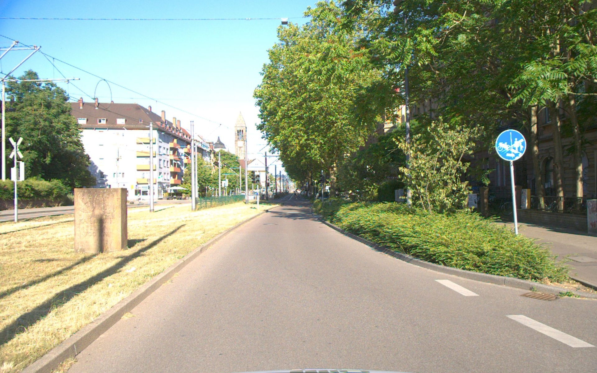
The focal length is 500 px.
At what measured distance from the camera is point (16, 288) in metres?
8.54

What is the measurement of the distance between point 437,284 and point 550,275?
195 centimetres

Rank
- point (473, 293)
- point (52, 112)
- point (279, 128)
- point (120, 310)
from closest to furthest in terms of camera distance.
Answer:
point (120, 310)
point (473, 293)
point (279, 128)
point (52, 112)

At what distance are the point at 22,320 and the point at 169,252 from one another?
6801 mm

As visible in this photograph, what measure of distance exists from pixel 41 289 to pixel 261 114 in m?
39.2

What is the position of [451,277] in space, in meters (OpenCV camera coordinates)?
(2.73, 1.65, 9.24)

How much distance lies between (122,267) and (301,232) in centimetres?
1097

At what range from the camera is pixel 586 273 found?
9.23 m

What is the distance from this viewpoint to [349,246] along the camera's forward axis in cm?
1510

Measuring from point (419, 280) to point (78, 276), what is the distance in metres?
6.35

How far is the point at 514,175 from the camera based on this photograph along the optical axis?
35505mm

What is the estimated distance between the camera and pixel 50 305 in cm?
660

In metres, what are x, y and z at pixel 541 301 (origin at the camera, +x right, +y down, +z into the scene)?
(3.49, 1.65, 7.35)

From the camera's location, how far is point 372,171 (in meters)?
26.0

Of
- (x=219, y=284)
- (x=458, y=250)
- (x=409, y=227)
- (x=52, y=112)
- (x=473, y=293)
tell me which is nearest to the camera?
(x=473, y=293)

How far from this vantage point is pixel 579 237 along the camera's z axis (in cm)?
1476

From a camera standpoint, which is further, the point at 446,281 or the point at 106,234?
the point at 106,234

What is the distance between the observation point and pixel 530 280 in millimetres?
8452

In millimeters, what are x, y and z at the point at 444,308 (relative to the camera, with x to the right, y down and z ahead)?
(1868, 1579, 6657)

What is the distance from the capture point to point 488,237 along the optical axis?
10081 millimetres

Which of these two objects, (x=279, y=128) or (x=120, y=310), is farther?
(x=279, y=128)

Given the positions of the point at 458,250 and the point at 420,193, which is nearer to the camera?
the point at 458,250

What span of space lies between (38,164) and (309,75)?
2400 inches
